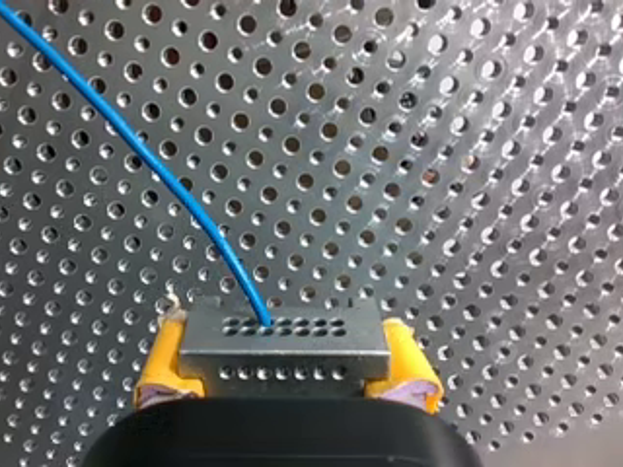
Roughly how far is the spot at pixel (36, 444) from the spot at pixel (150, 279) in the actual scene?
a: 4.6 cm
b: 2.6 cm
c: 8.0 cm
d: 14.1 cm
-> d
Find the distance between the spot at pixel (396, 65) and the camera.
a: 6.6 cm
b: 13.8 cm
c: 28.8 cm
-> c
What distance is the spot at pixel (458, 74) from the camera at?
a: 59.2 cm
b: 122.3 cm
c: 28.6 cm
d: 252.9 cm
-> c
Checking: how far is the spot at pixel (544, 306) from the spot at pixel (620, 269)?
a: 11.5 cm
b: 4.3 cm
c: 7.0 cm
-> b
